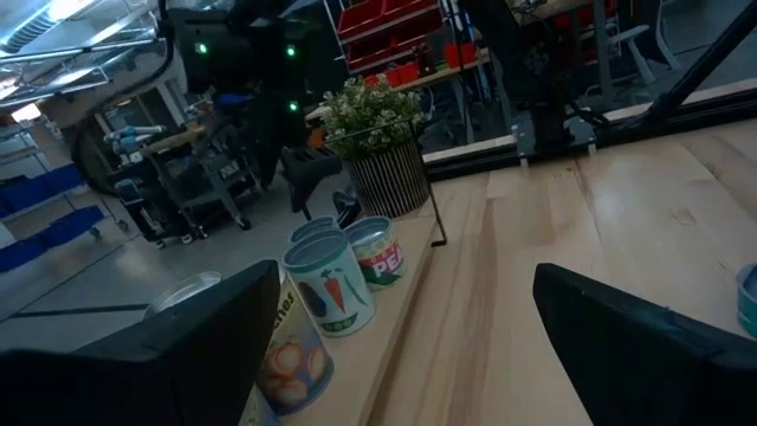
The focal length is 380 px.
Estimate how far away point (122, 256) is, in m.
4.12
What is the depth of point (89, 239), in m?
4.24
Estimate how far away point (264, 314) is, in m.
0.09
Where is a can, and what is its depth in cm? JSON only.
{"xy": [322, 266], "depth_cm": 32.6}
